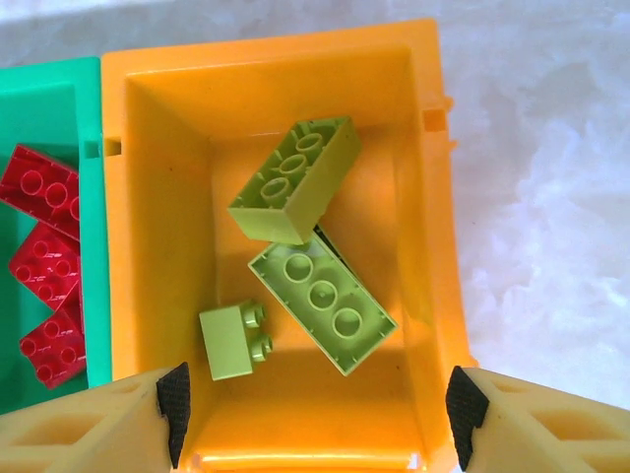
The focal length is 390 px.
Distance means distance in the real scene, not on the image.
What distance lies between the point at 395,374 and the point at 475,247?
77 mm

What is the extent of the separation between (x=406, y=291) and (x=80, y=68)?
0.531ft

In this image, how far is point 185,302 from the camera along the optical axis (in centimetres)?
17.1

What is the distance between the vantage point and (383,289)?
0.200 meters

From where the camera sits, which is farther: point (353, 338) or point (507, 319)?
point (507, 319)

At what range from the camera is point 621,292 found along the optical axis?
18.9 cm

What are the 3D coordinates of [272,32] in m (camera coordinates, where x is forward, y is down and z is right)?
(0.214, -0.116, -0.024)

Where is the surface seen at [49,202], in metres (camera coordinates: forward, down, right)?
(0.201, -0.020, -0.139)

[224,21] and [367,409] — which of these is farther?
[224,21]

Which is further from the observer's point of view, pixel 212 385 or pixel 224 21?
pixel 224 21

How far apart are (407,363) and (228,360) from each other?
8.9 cm

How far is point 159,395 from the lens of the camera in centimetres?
8.1

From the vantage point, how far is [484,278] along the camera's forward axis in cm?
19.7

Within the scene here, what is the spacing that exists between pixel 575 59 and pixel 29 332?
33.1 centimetres

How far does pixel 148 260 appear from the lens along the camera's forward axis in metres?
0.144

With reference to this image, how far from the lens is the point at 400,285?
0.198m

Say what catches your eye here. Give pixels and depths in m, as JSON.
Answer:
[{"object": "green bin", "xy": [49, 74], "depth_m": 0.144}]

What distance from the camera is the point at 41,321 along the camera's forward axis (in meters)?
0.218
